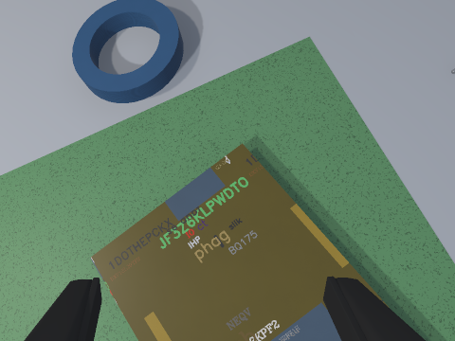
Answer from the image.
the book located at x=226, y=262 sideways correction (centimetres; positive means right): 3
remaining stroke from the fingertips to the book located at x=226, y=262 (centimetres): 19
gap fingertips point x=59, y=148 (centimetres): 35
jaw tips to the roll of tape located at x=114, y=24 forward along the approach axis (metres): 0.39
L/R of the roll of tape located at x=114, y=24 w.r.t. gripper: left
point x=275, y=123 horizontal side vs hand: right
